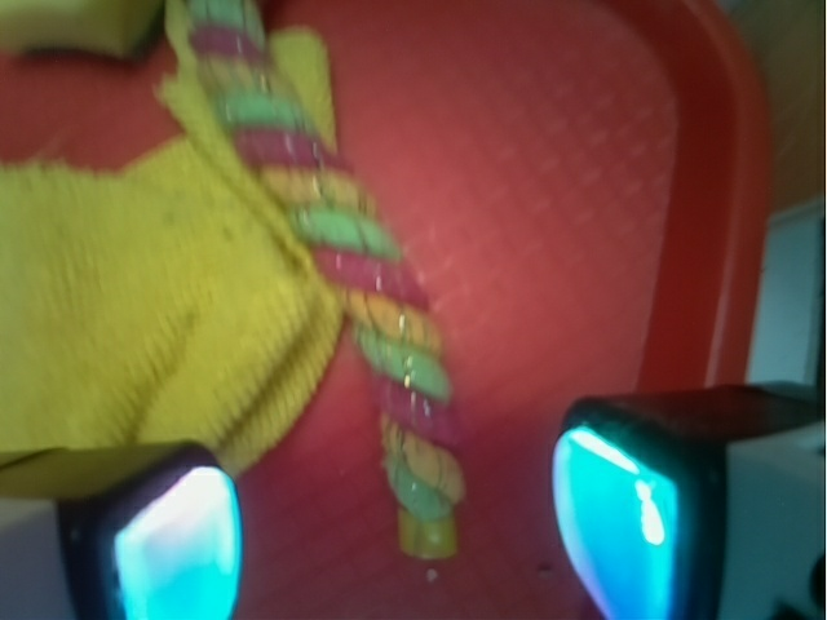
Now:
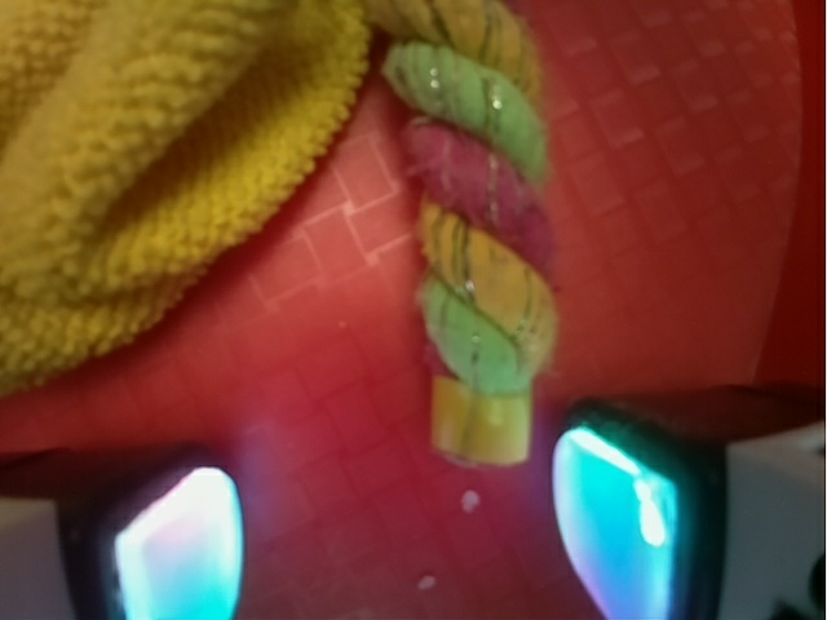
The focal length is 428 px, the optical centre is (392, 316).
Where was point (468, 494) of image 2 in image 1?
[429, 571]
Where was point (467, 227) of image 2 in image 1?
[403, 430]
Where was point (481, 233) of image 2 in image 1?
[411, 433]
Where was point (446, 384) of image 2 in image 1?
[402, 513]
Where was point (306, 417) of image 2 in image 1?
[324, 532]
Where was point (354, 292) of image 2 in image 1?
[347, 452]
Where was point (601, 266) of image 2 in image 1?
[502, 419]
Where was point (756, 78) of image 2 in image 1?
[611, 269]
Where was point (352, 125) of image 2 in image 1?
[337, 349]
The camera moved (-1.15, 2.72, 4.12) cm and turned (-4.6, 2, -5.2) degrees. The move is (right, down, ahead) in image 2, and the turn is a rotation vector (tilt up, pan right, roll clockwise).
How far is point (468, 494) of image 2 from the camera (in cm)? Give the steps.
Match in image 1: (429, 571)
Lens distortion: small
Corrected for the turn = (429, 571) rotated by (4.6, -2, 5.2) degrees = (392, 528)
Shift in x = 392 − 468 = -76 px
Pixels from centre = 392 − 392 = 0 px
Depth = (focal length × move right − pixels from centre × move ahead) / shift = (428 × (-1.15) − 0 × 4.12) / (-76) = (-492.2 − 0) / (-76) = -492.2 / (-76) = 6.5 cm
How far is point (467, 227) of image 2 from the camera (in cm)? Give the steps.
Match in image 1: (403, 430)
Lens distortion: small
Corrected for the turn = (403, 430) rotated by (4.6, -2, 5.2) degrees = (379, 394)
Shift in y = 394 − 227 = 167 px
Pixels from centre = 394 − 316 = 78 px
Depth = (focal length × move down − pixels from centre × move ahead) / shift = (428 × 2.72 − 78 × 4.12) / 167 = (1164.16 − 321.36) / 167 = 842.8 / 167 = 5.0 cm
